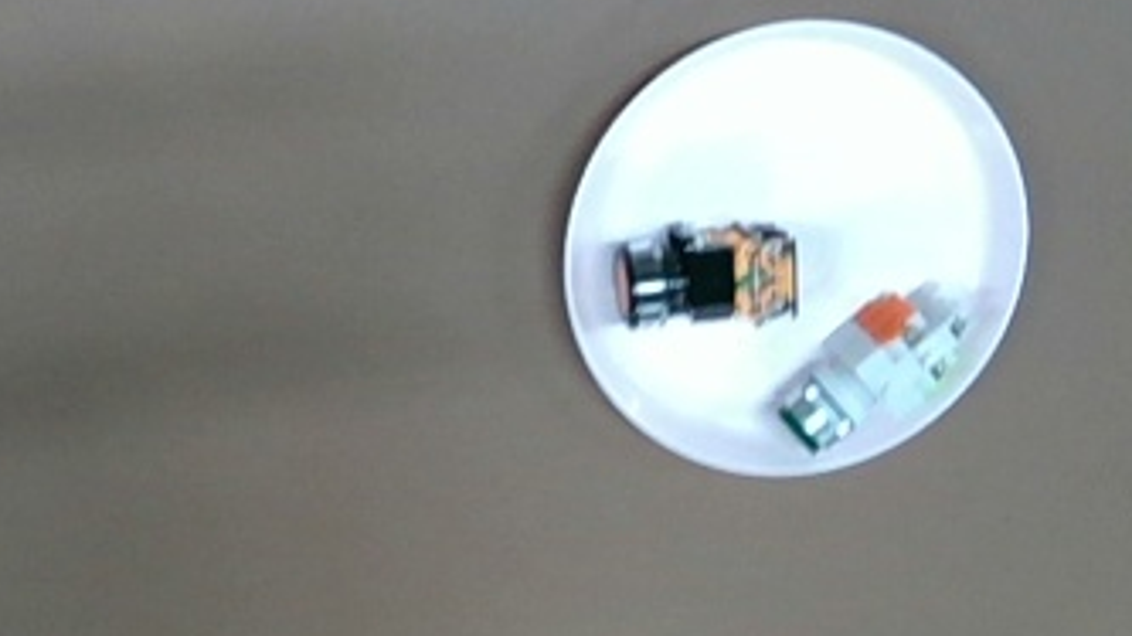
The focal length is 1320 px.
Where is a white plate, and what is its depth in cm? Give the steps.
Location: (837, 134)
Endpoints: (566, 248), (1024, 248)
Size in pixels = 1024 - 566 = 458 px
True size ≈ 18.6 cm
Distance = focal length · true size / size in pixels = 1320 · 18.6 / 458 = 53.6 cm
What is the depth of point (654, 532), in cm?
57.2
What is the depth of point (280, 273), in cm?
53.4
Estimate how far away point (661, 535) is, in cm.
57.2
